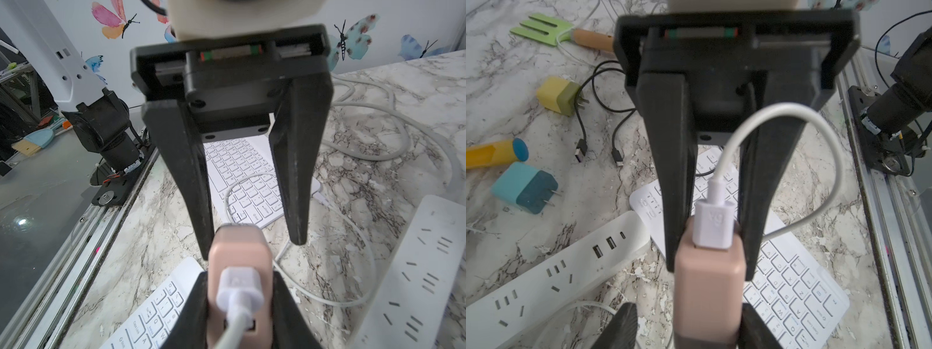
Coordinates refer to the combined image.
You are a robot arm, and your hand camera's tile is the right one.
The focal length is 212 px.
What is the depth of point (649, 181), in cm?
27.8
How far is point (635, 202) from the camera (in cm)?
25.5
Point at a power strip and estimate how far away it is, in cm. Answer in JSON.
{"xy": [526, 293], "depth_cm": 18.2}
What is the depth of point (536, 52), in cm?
35.4
